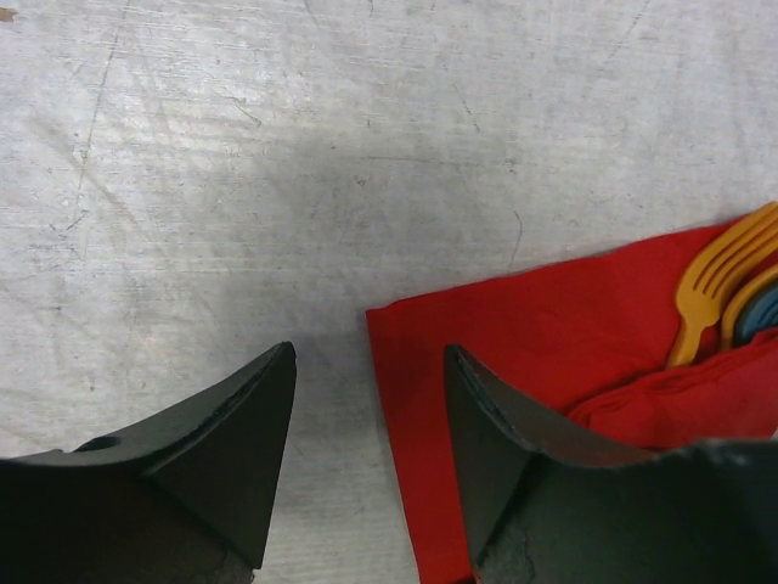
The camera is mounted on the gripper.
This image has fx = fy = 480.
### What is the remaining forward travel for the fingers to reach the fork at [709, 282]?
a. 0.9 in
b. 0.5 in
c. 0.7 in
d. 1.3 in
d. 1.3 in

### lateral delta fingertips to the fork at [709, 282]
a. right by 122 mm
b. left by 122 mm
a. right by 122 mm

